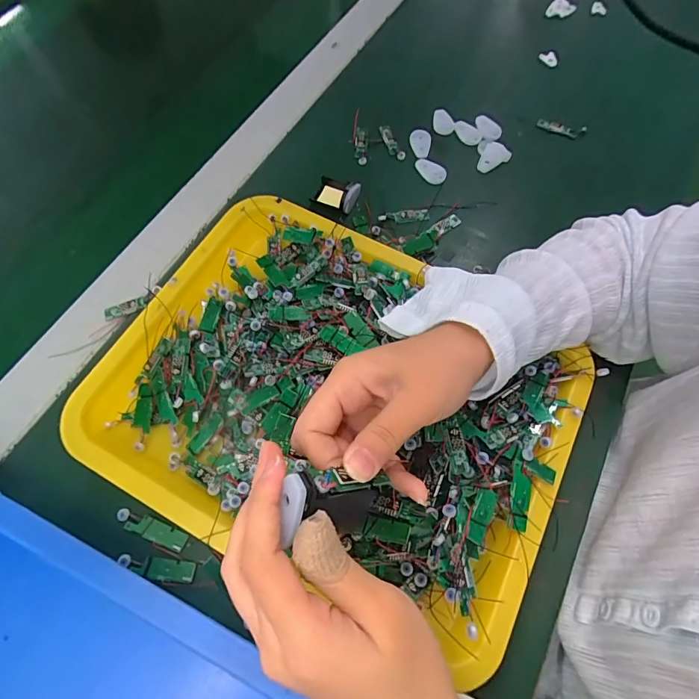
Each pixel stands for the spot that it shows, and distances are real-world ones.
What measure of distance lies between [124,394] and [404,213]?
0.295 m

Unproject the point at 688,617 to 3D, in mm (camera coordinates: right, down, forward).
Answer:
(168, 132, 207)

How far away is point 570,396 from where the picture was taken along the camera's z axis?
0.307 meters

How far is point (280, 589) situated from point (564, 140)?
1.697 feet

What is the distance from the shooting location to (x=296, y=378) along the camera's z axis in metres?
0.316

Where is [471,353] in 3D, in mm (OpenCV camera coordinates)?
(64, 2, 218)

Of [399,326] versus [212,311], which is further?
[212,311]

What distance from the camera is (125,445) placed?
1.017ft

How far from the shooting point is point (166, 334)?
336 millimetres

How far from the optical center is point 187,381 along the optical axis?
31.9cm

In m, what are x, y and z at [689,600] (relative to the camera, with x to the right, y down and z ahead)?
(0.171, 0.126, 0.210)

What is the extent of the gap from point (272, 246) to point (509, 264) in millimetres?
204

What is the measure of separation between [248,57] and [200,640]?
1390 mm

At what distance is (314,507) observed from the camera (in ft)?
0.559

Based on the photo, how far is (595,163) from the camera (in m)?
0.480

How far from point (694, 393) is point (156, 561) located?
1.223ft

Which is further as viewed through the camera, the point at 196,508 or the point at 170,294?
the point at 170,294

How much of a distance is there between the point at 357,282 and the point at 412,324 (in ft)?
0.242

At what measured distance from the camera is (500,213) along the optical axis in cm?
42.7

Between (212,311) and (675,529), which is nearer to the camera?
(675,529)

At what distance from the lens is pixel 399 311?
0.296 m

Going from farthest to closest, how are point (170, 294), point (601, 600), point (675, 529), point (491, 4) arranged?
point (491, 4), point (170, 294), point (601, 600), point (675, 529)

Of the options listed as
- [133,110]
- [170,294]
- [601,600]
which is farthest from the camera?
[133,110]
